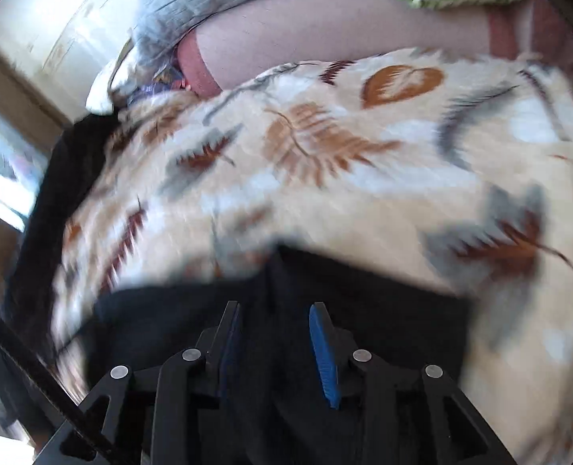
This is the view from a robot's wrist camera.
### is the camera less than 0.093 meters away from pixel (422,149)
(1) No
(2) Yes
(1) No

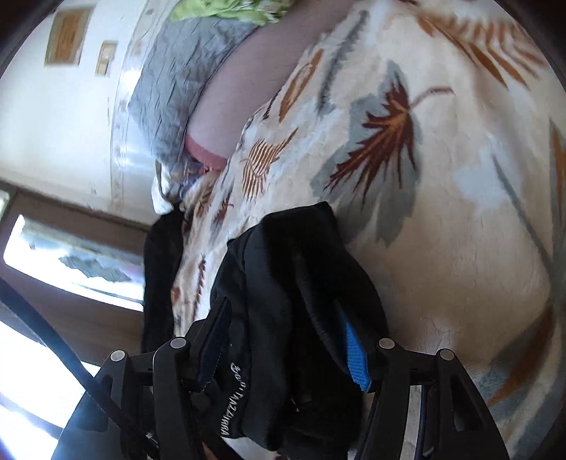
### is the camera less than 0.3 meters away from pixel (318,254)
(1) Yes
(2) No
(1) Yes

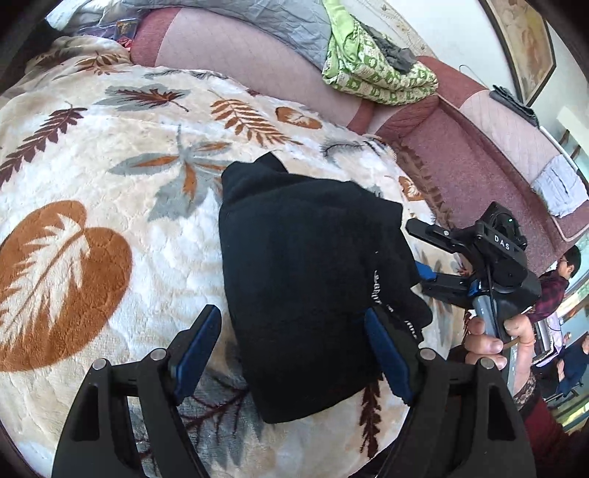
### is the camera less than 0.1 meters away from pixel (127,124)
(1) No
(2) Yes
(1) No

